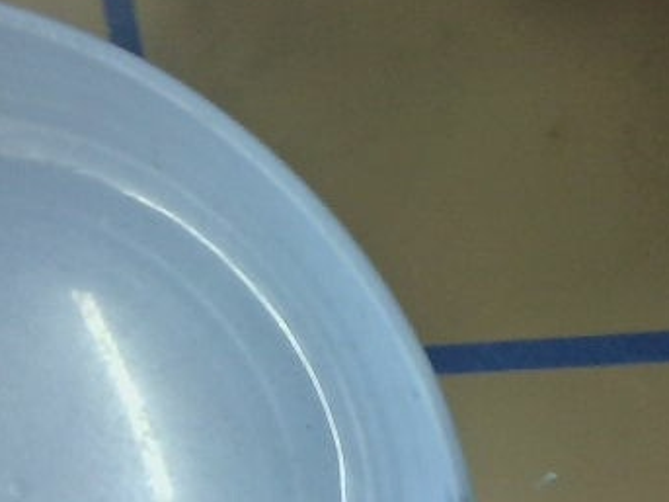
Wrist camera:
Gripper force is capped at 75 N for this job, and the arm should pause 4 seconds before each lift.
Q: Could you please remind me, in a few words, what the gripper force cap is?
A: 75 N
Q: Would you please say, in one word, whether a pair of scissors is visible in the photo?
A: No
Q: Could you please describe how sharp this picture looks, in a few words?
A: Somewhat soft and grainy
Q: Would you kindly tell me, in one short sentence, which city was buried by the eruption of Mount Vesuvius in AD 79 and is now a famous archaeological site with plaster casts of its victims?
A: That city was Pompeii.
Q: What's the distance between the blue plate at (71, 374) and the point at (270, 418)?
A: About 41 mm apart.
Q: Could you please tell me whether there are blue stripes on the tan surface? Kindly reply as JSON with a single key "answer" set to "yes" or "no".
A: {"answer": "yes"}
